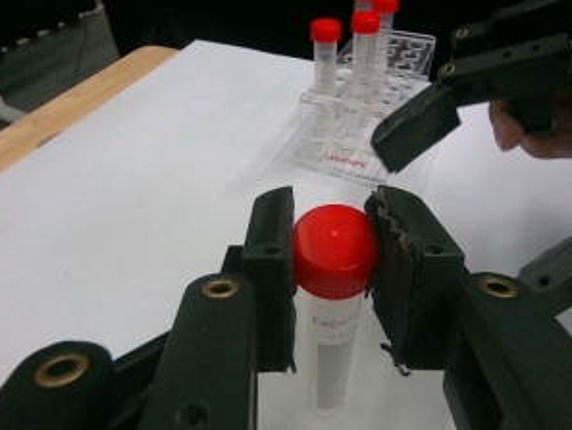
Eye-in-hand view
From the camera, how far is the spot at <343, 6>? In cm, please. Answer: 101.2
Between the red-capped tube at <330, 299> and the white table sheet at <79, 216>, which is at greater depth? Answer: white table sheet
Which sits closer to the camera, the spot at <70, 81> or the spot at <272, 407>, in this frame? Answer: spot at <272, 407>
